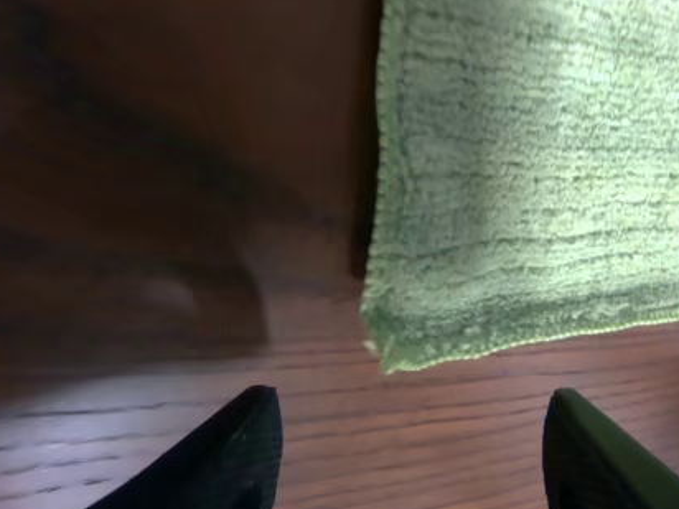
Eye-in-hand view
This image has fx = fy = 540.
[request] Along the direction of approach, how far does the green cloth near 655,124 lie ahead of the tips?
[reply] That'd be 6.7 cm.
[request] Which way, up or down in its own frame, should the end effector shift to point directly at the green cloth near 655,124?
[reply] Go up.
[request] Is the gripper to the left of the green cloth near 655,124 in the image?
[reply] Yep
